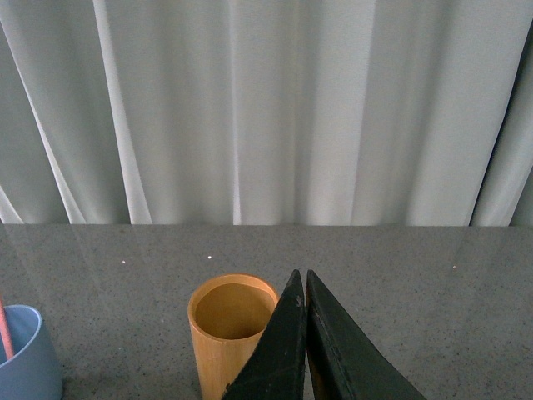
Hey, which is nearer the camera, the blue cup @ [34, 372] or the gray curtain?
blue cup
